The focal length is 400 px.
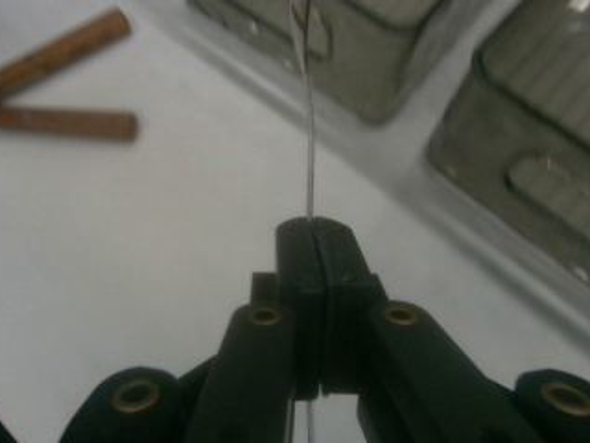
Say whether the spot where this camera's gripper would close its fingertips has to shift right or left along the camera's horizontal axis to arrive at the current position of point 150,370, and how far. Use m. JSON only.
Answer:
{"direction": "left", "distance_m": 0.025}

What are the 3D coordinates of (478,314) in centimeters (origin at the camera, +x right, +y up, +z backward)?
(8.5, -4.3, -19.0)

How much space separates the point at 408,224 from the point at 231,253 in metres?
0.09

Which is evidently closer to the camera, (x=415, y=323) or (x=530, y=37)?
(x=415, y=323)

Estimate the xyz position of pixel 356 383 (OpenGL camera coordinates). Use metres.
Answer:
(0.012, -0.031, -0.078)

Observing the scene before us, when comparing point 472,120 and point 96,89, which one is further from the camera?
point 96,89

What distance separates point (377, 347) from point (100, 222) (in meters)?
0.19

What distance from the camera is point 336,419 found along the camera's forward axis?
0.600 feet

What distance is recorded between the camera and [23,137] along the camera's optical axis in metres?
0.23

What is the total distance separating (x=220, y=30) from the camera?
0.24m

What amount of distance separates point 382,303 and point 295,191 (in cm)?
13.9

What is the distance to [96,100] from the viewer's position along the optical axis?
23.2 centimetres

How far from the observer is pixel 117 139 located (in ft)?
0.74

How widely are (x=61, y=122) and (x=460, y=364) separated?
0.23m

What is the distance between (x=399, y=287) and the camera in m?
0.20

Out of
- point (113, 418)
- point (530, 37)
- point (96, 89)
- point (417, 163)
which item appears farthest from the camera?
point (96, 89)

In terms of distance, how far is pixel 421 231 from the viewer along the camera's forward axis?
0.659 ft

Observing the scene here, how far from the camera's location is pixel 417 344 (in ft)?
0.21

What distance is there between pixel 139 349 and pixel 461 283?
160 mm

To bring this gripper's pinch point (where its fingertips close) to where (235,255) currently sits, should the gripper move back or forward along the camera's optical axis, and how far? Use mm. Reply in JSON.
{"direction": "forward", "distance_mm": 91}

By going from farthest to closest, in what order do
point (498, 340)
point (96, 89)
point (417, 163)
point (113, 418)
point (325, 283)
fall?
point (96, 89)
point (417, 163)
point (498, 340)
point (325, 283)
point (113, 418)

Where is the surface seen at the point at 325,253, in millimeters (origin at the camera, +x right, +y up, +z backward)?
(7, -7, -91)

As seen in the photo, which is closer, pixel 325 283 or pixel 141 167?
pixel 325 283

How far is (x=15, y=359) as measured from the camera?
0.650ft

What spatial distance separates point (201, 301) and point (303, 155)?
0.303 ft

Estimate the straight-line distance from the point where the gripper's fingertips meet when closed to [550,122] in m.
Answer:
0.09

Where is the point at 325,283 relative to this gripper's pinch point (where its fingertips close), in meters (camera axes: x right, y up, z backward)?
(0.003, -0.006, 0.032)
